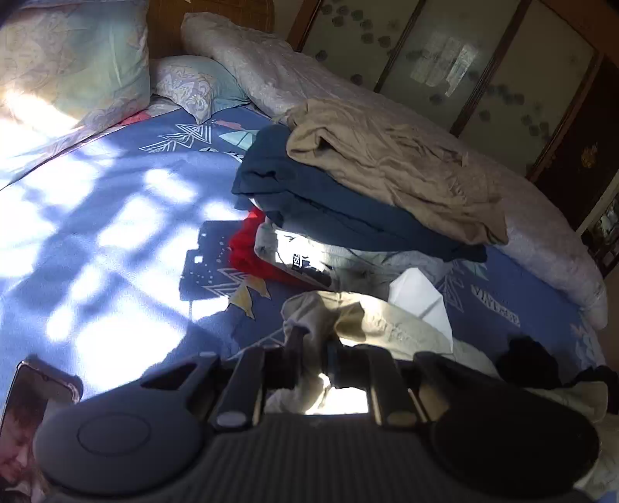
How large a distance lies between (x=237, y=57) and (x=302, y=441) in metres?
0.967

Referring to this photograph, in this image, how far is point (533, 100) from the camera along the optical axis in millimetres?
1319

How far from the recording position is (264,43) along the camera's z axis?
3.535ft

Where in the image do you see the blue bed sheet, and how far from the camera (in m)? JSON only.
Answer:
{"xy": [116, 217], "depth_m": 0.317}

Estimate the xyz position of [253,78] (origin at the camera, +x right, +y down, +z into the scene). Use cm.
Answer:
(-19.0, -56.4, 71.6)

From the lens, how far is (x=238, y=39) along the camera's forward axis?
756 mm

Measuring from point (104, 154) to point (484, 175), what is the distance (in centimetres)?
60.1

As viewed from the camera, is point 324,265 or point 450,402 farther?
point 324,265

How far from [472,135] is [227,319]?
2074 mm

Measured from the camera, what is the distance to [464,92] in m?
1.516

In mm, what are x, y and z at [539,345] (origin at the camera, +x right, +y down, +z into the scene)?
(444, 157, 428)

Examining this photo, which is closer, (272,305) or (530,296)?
(272,305)

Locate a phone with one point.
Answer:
(27,418)

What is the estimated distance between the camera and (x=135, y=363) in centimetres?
21.6

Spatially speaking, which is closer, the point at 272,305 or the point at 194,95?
the point at 272,305

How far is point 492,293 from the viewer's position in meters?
0.538

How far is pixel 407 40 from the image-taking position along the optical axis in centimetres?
142.3

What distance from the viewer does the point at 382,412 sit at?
6.1 centimetres

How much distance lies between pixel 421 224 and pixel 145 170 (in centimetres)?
42.6
